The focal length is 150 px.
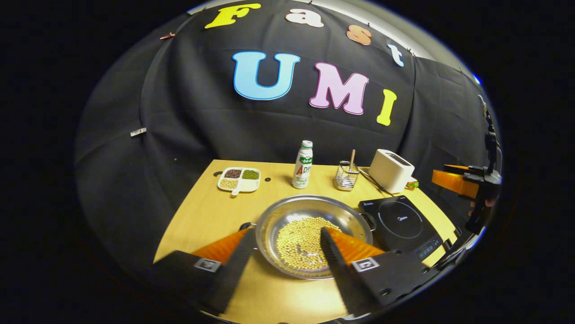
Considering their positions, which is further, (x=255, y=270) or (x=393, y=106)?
(x=393, y=106)

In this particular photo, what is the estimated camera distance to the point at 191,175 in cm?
68.2

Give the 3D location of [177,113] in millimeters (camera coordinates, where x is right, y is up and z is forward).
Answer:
(-545, 290, 515)

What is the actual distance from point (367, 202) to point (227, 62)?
0.895 m

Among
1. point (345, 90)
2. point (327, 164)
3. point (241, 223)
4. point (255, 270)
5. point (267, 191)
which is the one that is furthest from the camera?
point (327, 164)

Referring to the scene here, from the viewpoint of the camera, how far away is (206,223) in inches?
13.16

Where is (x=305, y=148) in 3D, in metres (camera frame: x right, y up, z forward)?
(0.065, 0.066, 0.496)

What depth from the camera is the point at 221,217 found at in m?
0.370

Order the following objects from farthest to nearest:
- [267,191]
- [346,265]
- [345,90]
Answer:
1. [345,90]
2. [267,191]
3. [346,265]

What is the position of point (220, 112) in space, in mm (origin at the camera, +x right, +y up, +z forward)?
(-317, 285, 592)

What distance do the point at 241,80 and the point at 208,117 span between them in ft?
0.829

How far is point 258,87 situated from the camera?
575 mm

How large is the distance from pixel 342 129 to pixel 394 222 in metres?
0.633

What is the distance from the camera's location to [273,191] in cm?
53.3

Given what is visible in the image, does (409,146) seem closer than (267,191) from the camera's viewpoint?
No

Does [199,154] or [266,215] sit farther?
[199,154]

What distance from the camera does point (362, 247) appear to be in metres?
0.089

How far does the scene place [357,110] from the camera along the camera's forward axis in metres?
0.727

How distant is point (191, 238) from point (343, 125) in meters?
0.905

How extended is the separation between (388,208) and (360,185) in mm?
242

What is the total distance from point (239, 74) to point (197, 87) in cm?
21.5

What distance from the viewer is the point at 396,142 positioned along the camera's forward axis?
35.78 inches

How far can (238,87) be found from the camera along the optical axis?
1.815 ft
